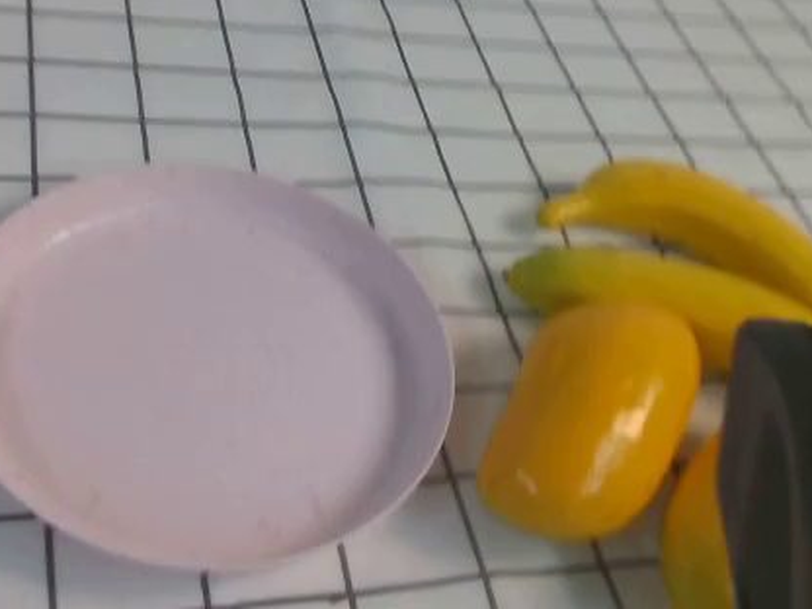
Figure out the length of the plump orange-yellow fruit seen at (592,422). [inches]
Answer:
3.6
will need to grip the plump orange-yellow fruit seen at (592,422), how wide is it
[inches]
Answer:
2.3
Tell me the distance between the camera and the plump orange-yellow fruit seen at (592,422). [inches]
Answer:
15.8
